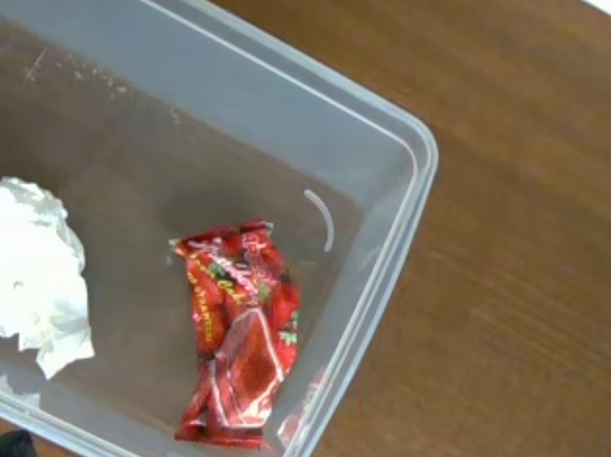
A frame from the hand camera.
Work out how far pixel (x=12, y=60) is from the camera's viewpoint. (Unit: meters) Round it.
0.37
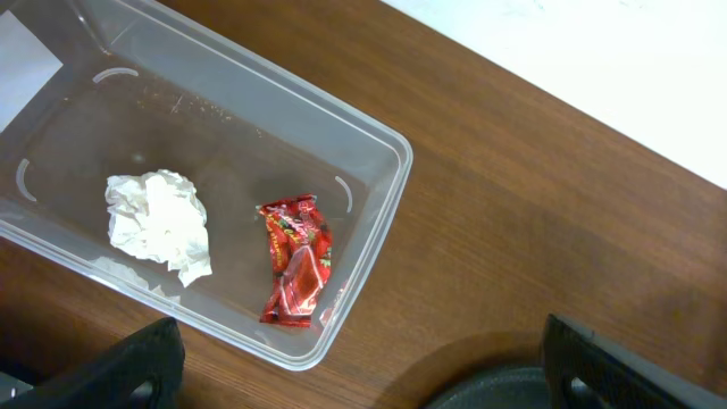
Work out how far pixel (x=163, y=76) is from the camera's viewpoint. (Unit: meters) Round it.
0.36
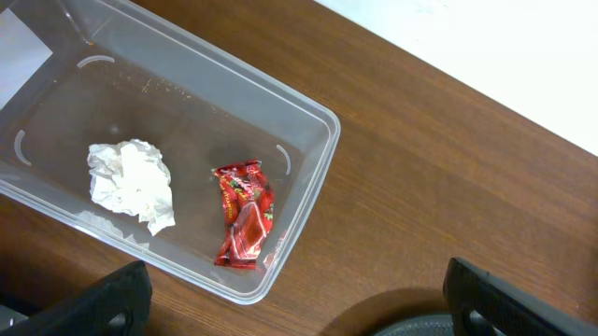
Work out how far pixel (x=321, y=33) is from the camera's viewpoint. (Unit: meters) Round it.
0.43
